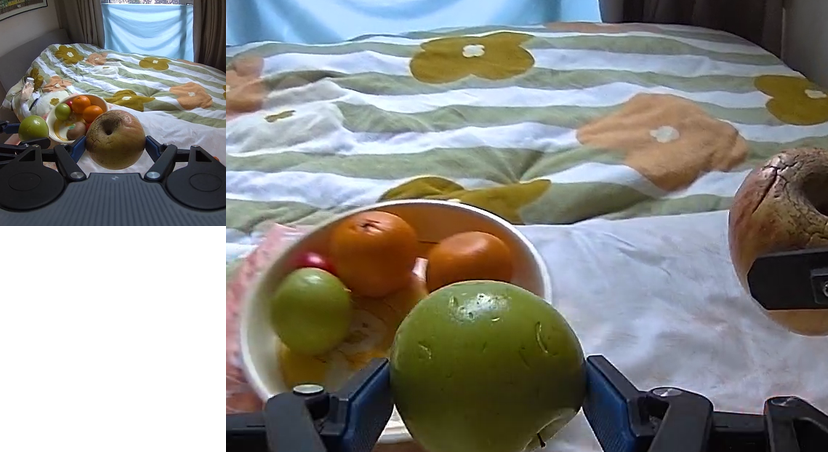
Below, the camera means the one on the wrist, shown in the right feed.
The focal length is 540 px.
(1) How far back from the lens is the bowl seen at x=536, y=260?
Solution: 13.7 inches
(2) how wide would u say the green apple seen at x=487, y=376 is
Solution: 1.9 inches
(3) Estimate the distance that separates the bowl seen at x=536, y=260 and the green apple seen at x=487, y=376.
Solution: 9.0 inches
